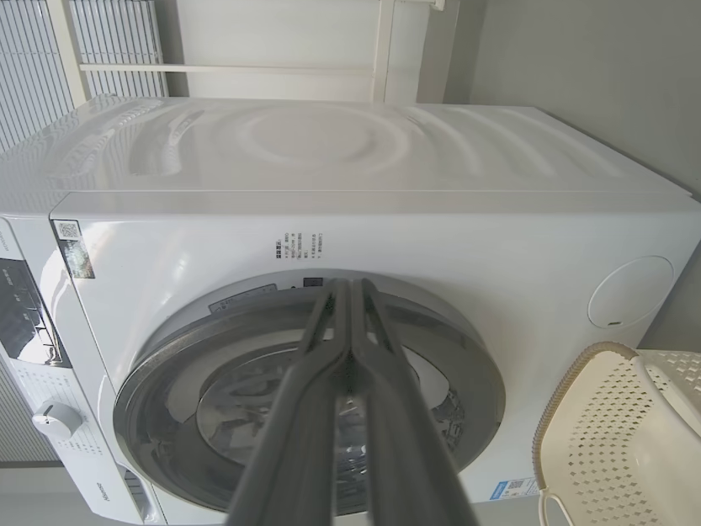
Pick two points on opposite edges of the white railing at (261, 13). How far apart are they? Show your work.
Physical span ≈ 87.6 cm
Edges: (50, 13), (393, 13)
Apparent span = 393 - 50 = 343 px
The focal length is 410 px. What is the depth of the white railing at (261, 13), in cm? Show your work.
Distance from the camera = focal length · physical span / apparent span = 410 · 87.6 / 343 = 104.7 cm
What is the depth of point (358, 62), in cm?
125.6
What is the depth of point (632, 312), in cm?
49.4
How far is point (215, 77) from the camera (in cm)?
125.2
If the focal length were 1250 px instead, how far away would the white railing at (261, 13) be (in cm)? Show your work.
Distance from the camera = focal length · physical span / apparent span = 1250 · 87.6 / 343 = 319.2 cm
